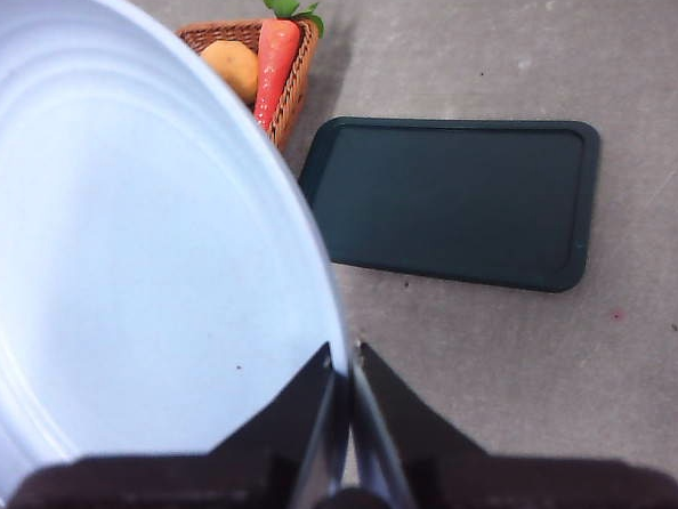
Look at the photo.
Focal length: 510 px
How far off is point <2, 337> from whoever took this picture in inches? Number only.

7.8

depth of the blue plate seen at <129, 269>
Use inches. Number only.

6.7

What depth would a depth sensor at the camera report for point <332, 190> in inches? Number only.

19.9

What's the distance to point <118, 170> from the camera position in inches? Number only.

6.4

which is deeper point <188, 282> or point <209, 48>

point <209, 48>

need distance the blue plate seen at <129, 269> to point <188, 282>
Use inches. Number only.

1.0

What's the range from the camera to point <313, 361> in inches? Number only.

4.6

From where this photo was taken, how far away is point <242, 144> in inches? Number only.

5.2

